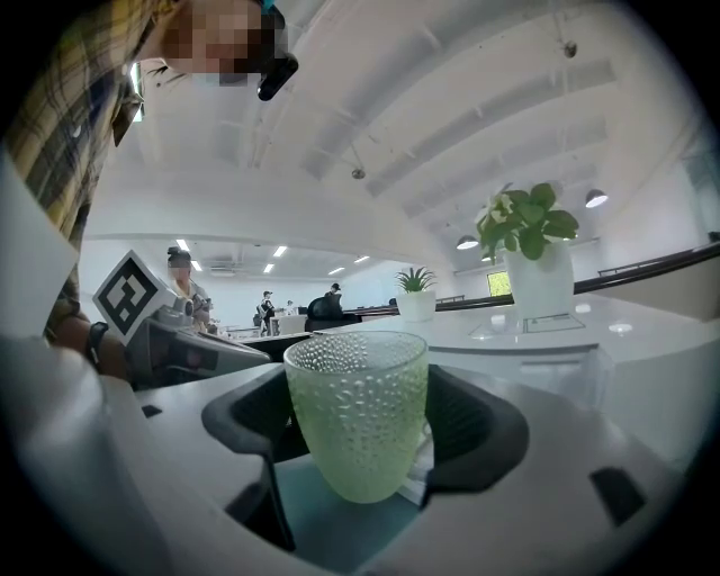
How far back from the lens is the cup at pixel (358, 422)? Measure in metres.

roughly 0.055 m

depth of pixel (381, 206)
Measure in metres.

roughly 3.866 m

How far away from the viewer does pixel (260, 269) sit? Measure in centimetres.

roughly 487.2 cm

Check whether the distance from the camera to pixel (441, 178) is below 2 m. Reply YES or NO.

NO

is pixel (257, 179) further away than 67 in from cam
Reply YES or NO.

YES

